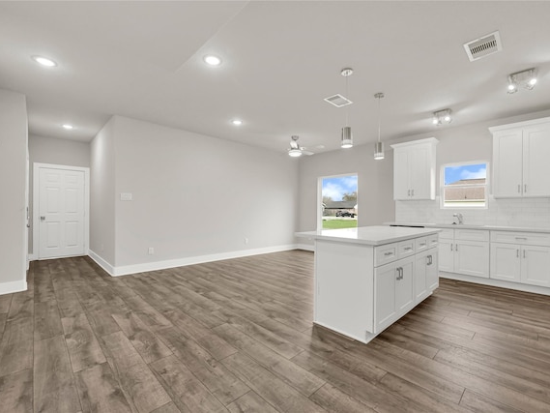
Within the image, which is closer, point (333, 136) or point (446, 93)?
point (446, 93)

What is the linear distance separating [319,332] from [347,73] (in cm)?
282

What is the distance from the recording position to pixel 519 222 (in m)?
4.42

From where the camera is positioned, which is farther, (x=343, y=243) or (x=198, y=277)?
(x=198, y=277)

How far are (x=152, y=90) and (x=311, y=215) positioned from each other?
5.31 m

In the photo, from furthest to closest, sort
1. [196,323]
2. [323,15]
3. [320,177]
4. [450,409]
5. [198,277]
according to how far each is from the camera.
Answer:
[320,177], [198,277], [196,323], [323,15], [450,409]

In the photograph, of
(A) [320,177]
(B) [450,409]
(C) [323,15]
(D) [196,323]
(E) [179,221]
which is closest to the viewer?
(B) [450,409]

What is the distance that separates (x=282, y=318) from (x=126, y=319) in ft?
5.42

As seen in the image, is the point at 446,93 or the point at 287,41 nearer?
the point at 287,41

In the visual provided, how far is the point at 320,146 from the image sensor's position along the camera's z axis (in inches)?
266

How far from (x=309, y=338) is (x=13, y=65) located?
437cm

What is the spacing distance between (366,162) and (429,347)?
4891 mm

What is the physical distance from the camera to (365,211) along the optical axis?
6506 millimetres

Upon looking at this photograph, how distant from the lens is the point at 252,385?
5.75 ft

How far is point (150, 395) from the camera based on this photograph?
65.0 inches

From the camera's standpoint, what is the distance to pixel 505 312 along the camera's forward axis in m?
3.06

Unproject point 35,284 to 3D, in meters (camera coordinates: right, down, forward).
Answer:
(-3.64, 1.19, 3.96)

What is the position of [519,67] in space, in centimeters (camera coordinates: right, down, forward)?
(271, -154, 293)

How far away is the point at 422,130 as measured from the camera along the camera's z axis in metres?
5.30

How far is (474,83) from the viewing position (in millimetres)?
3341

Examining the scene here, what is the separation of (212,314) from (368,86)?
3.39 m

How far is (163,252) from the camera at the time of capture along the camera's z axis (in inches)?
202

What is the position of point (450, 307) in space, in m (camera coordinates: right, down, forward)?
(2.15, 1.23, 3.22)
